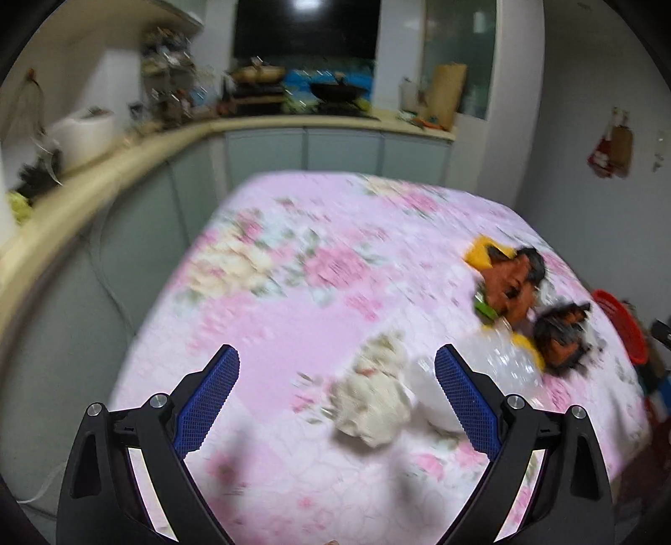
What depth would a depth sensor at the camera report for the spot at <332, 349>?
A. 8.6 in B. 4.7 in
A.
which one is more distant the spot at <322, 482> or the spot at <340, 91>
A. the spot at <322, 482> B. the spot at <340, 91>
B.
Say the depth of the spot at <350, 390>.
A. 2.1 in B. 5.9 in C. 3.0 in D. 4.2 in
B.
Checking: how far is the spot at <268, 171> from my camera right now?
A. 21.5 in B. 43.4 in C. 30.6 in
B.
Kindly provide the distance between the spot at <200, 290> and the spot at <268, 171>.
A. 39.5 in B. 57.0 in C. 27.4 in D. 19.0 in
A.
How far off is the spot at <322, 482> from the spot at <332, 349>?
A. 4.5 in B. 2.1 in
A.
